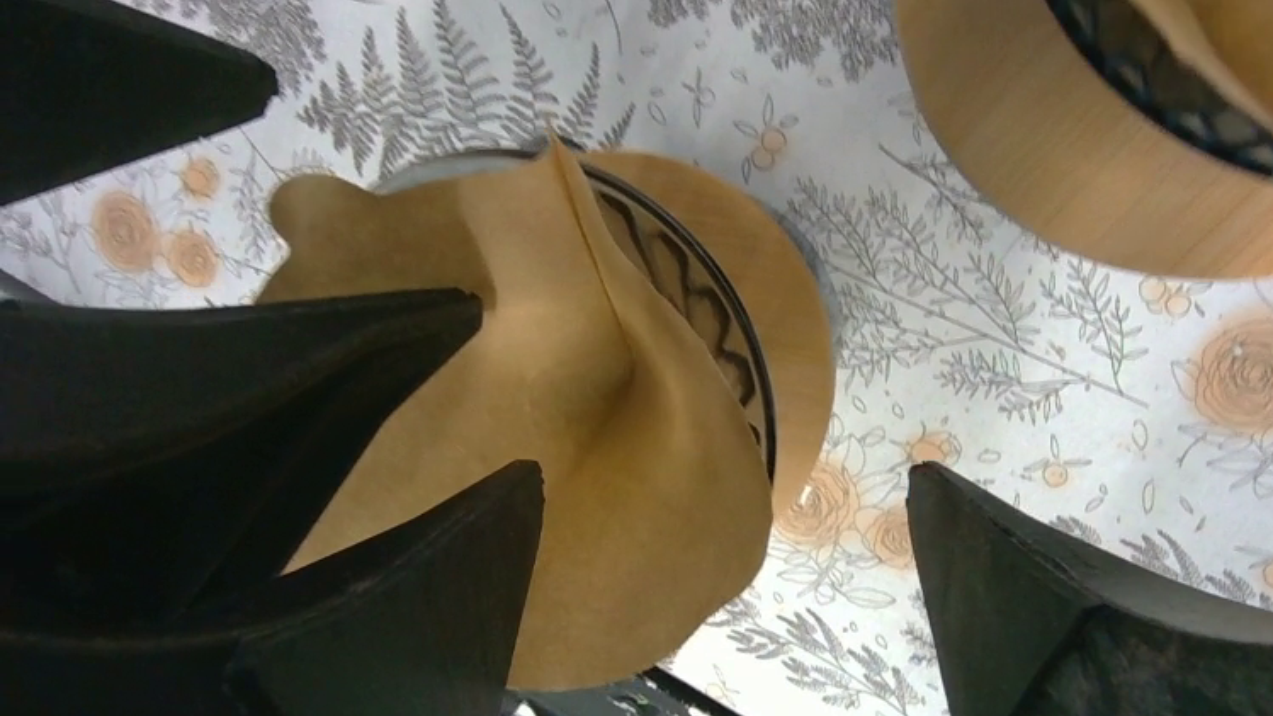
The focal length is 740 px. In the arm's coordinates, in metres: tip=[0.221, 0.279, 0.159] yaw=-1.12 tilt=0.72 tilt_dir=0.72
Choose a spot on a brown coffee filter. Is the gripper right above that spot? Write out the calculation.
Brown coffee filter: pixel (583, 386)
Going straight down, the gripper lands at: (723, 476)
Error right in the image: about -0.032 m
Error up in the image: about 0.016 m
Image right, in the arm's axes = (cos(yaw), sin(yaw)) = (cos(-1.12), sin(-1.12)) = (0.436, -0.900)
Image up, in the arm's axes = (-sin(yaw), cos(yaw)) = (0.900, 0.436)
Move = error right * image right + error up * image up = -0.032 * (0.436, -0.900) + 0.016 * (0.900, 0.436) = (0.000, 0.036) m
Goal = tip + move = (0.221, 0.279) + (0.000, 0.036) = (0.221, 0.315) m
Length of the move = sqrt(0.000^2 + 0.036^2) = 0.036 m
Lined up (within 0.02 m)? 0.036 >= 0.02, so no
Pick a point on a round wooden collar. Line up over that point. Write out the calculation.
Round wooden collar: pixel (1078, 169)
Going straight down, the gripper lands at: (723, 476)
Error right in the image: about 0.065 m
Error up in the image: about 0.059 m
Image right, in the arm's axes = (cos(yaw), sin(yaw)) = (cos(-1.12), sin(-1.12)) = (0.436, -0.900)
Image up, in the arm's axes = (-sin(yaw), cos(yaw)) = (0.900, 0.436)
Move = error right * image right + error up * image up = 0.065 * (0.436, -0.900) + 0.059 * (0.900, 0.436) = (0.081, -0.033) m
Goal = tip + move = (0.221, 0.279) + (0.081, -0.033) = (0.302, 0.246) m
Length of the move = sqrt(0.081^2 + (-0.033)^2) = 0.087 m
Lined up to begin with (within 0.02 m)? 0.087 >= 0.02, so no
